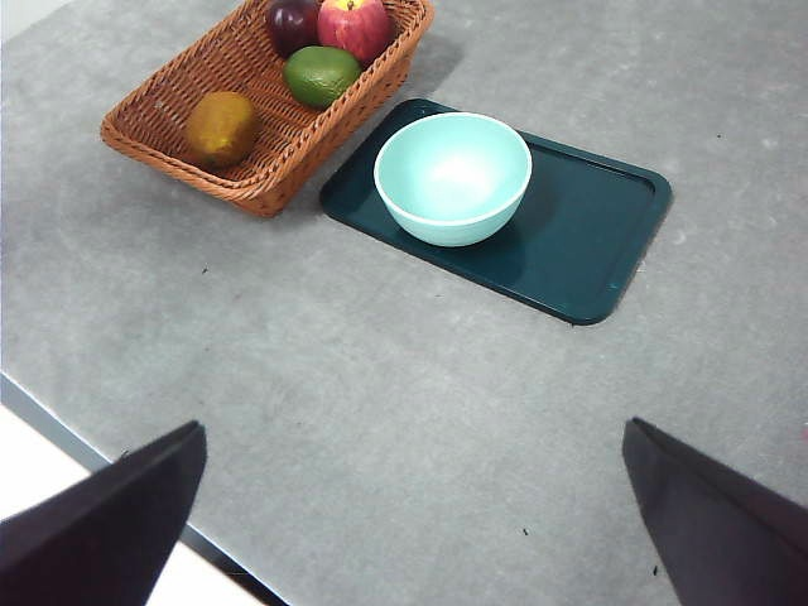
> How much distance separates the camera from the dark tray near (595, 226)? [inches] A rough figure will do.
18 in.
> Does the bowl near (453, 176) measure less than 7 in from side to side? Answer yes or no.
Yes.
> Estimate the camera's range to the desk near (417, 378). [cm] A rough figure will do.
40 cm.
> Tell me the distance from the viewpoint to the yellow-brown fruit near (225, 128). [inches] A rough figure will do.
19 in.
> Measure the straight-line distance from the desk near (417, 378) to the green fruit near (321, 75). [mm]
295 mm.
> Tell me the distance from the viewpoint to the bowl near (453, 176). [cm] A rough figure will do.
48 cm.
